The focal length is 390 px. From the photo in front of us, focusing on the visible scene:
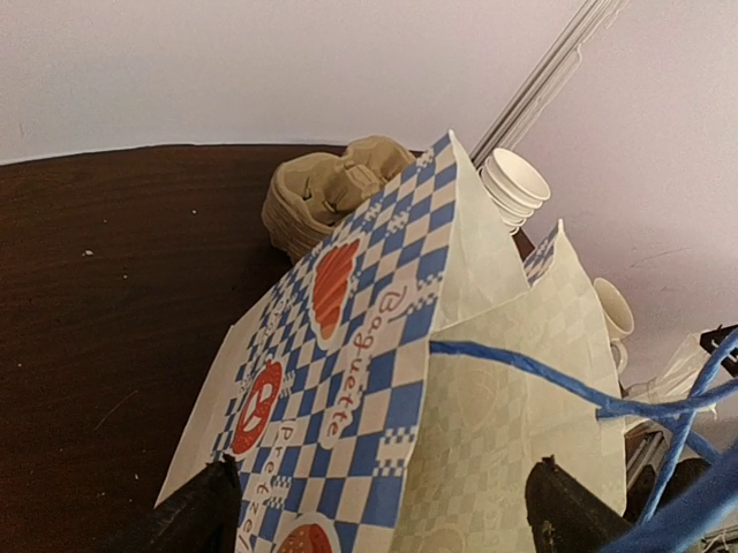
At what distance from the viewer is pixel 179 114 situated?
0.445 meters

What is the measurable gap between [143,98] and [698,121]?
864 mm

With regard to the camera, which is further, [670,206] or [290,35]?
[670,206]

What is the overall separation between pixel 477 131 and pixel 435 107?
169mm

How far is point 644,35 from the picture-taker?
1.653 ft

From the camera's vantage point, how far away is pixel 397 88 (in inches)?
23.32

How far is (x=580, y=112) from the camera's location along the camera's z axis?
2.156 feet

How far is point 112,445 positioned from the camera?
0.836 feet

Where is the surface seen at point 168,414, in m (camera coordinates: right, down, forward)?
(-0.186, 0.111, 0.295)

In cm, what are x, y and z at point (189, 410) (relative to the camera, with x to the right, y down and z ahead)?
(-16.9, 10.9, 30.5)

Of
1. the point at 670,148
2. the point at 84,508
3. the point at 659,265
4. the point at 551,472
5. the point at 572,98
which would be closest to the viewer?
the point at 551,472

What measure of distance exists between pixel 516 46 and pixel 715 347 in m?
0.608

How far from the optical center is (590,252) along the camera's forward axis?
2.298 ft

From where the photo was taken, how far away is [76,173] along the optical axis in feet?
1.222

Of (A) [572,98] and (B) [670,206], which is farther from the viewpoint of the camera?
(A) [572,98]

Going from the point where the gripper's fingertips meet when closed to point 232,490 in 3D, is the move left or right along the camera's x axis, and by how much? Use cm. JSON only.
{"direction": "left", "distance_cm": 4.0}

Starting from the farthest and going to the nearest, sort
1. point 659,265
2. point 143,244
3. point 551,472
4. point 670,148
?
point 659,265 > point 670,148 > point 143,244 > point 551,472

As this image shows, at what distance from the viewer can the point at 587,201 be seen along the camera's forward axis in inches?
27.12

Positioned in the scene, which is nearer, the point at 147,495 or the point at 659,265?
the point at 147,495

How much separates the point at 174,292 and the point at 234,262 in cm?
7.9

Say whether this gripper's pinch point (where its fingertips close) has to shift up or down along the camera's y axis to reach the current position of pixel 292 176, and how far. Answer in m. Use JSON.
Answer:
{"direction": "up", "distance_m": 0.170}

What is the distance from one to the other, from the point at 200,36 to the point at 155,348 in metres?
0.368

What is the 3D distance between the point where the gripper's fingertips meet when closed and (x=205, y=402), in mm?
251

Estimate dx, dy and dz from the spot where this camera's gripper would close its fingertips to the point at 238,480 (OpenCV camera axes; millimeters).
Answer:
(-42, 3, 4)

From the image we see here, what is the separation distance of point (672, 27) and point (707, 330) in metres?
0.558

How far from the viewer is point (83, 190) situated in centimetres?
36.7

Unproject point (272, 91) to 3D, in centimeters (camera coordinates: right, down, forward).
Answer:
(-15.4, -28.2, 49.3)
